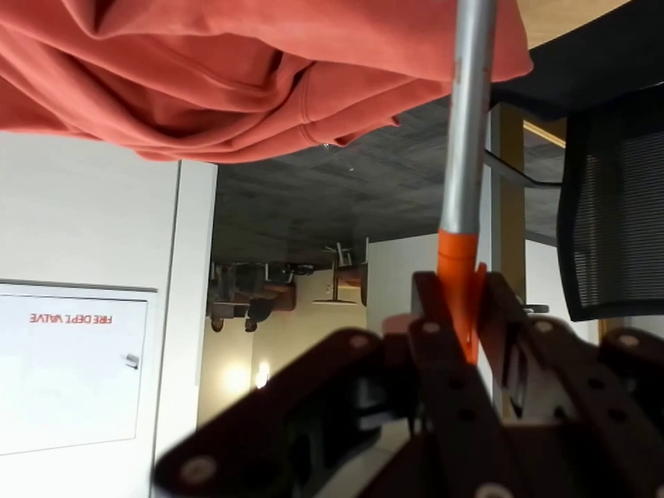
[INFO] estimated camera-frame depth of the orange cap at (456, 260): 0.15 m
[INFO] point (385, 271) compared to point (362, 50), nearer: point (362, 50)
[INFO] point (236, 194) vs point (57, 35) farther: point (236, 194)
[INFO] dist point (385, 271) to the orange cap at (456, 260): 5.39 m
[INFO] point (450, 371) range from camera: 0.10 m
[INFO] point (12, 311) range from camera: 2.25 m
